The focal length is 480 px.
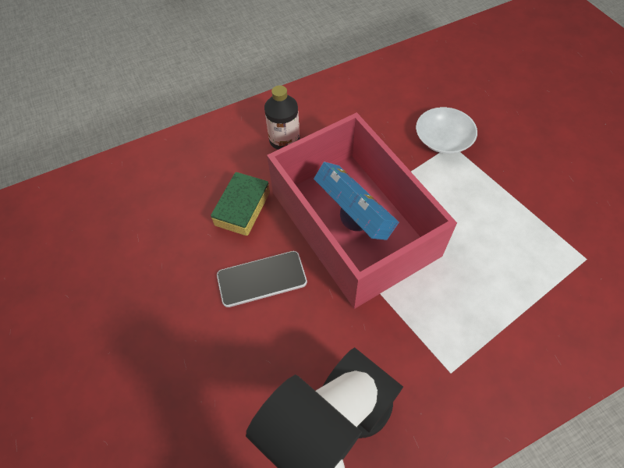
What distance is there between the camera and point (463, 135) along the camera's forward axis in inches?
41.58

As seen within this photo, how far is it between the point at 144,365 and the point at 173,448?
14.8 centimetres

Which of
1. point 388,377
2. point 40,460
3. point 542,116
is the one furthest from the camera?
point 542,116

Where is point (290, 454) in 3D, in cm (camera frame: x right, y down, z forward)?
(-2.0, 20.7, 45.5)

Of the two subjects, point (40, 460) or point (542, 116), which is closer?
point (40, 460)

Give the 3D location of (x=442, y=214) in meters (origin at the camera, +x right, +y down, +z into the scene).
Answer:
(0.221, -0.034, 0.822)

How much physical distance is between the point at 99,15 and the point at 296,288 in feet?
7.424

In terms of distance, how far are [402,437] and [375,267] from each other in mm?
267

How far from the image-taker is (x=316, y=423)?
463mm

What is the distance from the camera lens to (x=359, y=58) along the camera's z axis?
1.204 m

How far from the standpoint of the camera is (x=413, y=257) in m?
0.826

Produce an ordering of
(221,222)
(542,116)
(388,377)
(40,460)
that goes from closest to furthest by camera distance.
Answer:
(388,377) < (40,460) < (221,222) < (542,116)

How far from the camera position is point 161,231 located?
3.149 feet

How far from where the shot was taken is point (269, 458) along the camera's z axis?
47.8cm

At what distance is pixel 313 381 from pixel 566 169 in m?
0.683

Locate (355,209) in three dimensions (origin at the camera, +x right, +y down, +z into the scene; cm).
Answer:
(7.5, -4.2, 83.7)

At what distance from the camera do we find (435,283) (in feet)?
2.911

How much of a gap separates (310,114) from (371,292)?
1.550 ft

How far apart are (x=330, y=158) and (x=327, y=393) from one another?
0.565 m

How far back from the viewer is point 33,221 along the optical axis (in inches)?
38.53

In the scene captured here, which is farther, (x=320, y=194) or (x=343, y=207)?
(x=320, y=194)

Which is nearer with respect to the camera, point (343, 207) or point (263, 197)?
point (343, 207)

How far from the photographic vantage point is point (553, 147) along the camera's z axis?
1044mm
